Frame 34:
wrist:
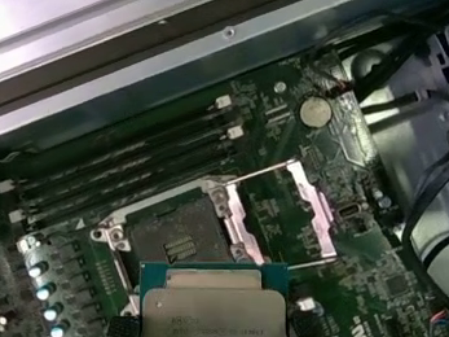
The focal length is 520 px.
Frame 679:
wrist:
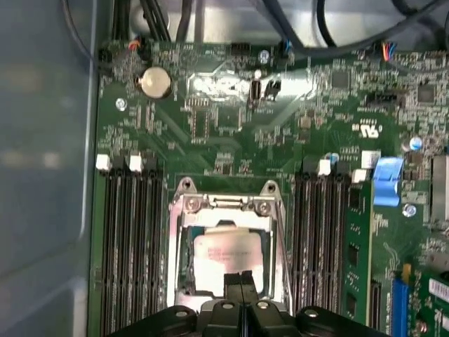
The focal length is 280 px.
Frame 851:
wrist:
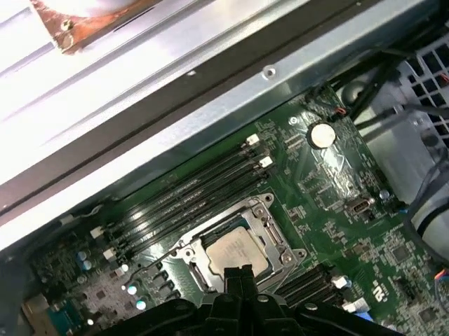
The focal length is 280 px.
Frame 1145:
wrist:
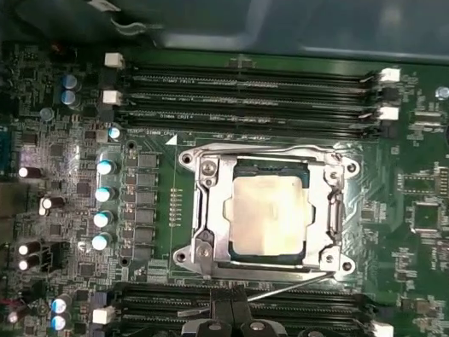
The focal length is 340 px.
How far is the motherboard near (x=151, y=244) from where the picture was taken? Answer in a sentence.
The depth is 18.8 centimetres.
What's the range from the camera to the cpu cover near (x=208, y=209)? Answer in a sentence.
It's roughly 18.6 centimetres from the lens.
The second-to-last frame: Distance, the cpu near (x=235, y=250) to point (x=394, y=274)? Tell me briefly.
14.0 centimetres
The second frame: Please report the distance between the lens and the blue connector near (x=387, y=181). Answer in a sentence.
I'd estimate 18.0 centimetres.
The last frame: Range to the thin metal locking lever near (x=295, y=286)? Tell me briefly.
Roughly 19.1 centimetres from the viewpoint.
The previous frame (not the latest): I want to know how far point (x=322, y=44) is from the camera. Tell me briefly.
Somewhere near 8.8 centimetres.
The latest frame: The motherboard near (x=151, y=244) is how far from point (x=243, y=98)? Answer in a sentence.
That's roughly 9.8 centimetres.
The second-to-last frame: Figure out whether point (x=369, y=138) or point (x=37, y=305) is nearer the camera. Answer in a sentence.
Point (x=37, y=305) is nearer the lens.
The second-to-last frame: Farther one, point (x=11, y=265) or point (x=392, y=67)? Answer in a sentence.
The farther one is point (x=392, y=67).
